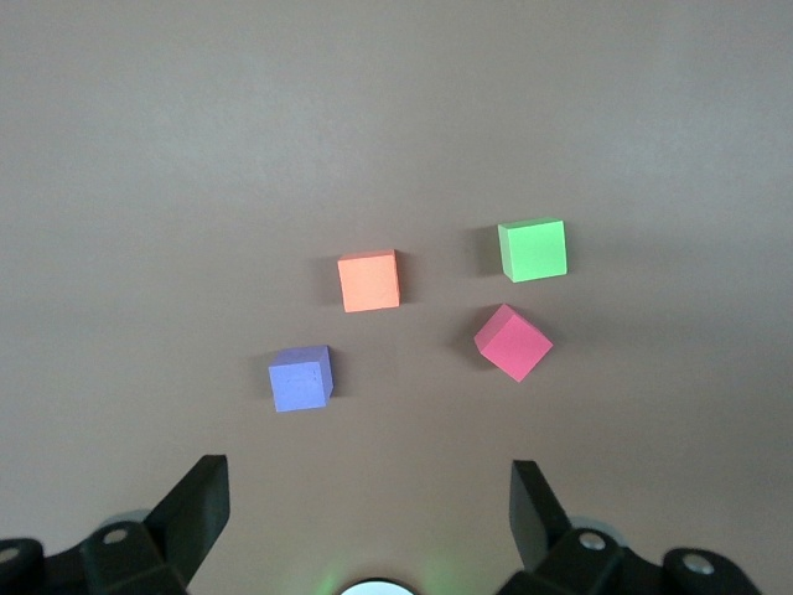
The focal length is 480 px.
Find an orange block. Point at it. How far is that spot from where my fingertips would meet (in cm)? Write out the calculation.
Where the fingertips would meet: pixel (370, 484), depth ~ 16.4 cm
Orange block: pixel (367, 273), depth ~ 53.7 cm
Forward = object depth - fingertip depth = 53.7 - 16.4 = 37.3 cm
Right of the fingertips ~ -2.6 cm
Down from the fingertips ~ -9.5 cm
Total distance = sqrt(forward**2 + right**2 + down**2) = sqrt(37.3**2 + (-2.6)**2 + (-9.5)**2) = 38.6 cm
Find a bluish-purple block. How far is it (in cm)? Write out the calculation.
Position in the image: (301, 378)
Edges: (297, 349), (304, 408)
Span in the image = sqrt((304 - 297)**2 + (408 - 349)**2) = 59 px
Real span ~ 7.5 cm
Distance = focal length * real span / span in the image = 480 * 7.5 / 59 = 61.0 cm
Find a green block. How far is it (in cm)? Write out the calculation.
Position in the image: (533, 244)
Edges: (530, 221), (537, 277)
Span in the image = sqrt((537 - 530)**2 + (277 - 221)**2) = 56 px
Real span ~ 6.2 cm
Distance = focal length * real span / span in the image = 480 * 6.2 / 56 = 53.1 cm
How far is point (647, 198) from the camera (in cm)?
57.0
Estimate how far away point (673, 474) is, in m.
0.656
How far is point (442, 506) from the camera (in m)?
0.673
